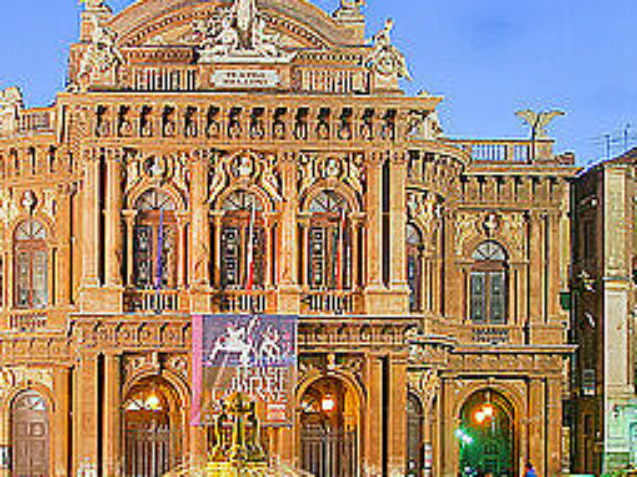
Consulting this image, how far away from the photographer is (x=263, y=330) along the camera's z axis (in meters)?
56.5

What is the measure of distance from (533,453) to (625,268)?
7.75 meters

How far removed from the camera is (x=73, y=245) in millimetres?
60335

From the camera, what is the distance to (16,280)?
62223mm

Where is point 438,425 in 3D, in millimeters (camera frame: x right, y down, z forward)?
(4375, 6843, 64540)

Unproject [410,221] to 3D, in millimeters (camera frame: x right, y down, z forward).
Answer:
(3345, -632, 64078)

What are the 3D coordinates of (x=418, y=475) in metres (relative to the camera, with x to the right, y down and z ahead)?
(3.55, 8.44, 62.84)

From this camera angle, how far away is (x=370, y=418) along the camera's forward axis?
5834 cm

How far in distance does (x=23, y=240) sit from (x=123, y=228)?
5691 millimetres

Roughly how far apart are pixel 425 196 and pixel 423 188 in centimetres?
45

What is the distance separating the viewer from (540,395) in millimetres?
65919

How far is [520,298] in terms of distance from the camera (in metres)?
66.4

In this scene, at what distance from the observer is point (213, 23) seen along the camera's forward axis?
60020 millimetres

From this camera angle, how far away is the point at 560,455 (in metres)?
66.2

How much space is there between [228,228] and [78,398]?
753 cm

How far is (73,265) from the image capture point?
197 feet

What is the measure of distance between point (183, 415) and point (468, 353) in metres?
12.4

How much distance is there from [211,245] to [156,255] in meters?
1.86
